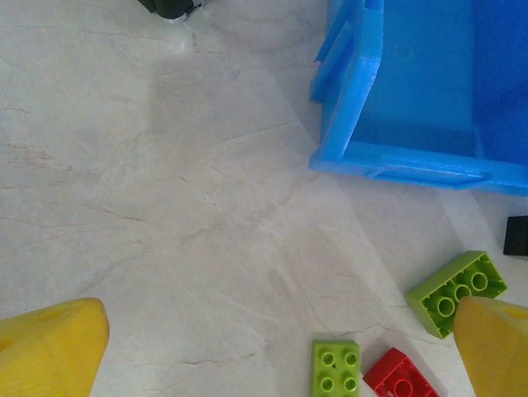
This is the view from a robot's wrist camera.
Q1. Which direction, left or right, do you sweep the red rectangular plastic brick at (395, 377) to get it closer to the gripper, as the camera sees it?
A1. left

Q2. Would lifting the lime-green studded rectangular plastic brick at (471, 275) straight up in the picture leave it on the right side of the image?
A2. yes

